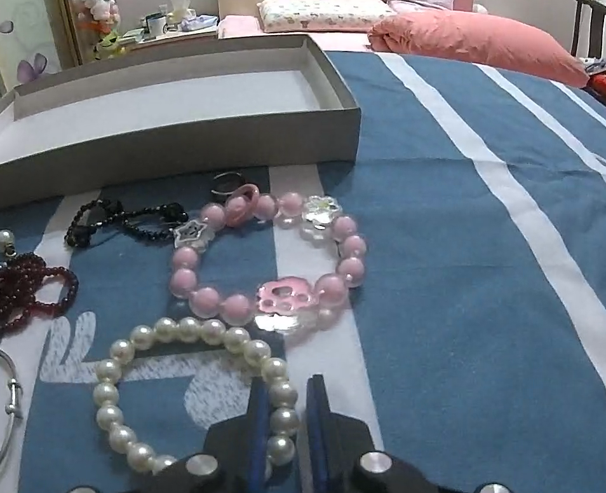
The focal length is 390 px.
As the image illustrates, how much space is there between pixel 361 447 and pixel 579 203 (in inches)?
9.02

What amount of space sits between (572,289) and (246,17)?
2.11 metres

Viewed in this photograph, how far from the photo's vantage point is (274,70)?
34.6 cm

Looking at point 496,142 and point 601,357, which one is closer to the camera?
point 601,357

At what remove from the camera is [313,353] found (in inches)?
5.29

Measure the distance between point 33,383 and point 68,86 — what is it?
0.33 metres

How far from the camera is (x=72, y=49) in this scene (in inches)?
68.19

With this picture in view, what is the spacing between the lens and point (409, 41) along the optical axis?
1.04 metres

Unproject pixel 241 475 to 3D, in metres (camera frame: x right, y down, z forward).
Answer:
(-0.012, 0.044, 0.066)

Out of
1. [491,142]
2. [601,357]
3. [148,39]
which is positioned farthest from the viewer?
[148,39]

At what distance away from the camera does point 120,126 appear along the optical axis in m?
0.27

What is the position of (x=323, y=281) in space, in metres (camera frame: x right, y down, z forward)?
(0.008, 0.013, 0.147)

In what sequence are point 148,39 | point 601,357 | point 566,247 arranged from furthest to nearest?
point 148,39
point 566,247
point 601,357

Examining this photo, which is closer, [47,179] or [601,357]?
[601,357]

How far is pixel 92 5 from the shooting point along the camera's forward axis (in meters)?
1.51

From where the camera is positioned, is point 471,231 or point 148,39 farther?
point 148,39

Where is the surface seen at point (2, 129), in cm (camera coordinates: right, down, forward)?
(-30.2, -13.2, 29.9)

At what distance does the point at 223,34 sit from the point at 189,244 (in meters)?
1.80

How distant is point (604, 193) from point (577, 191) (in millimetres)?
34

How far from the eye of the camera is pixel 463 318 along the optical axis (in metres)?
0.14

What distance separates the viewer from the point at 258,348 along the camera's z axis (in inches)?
5.06

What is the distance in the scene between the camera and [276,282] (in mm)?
149

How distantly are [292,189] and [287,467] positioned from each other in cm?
13.8
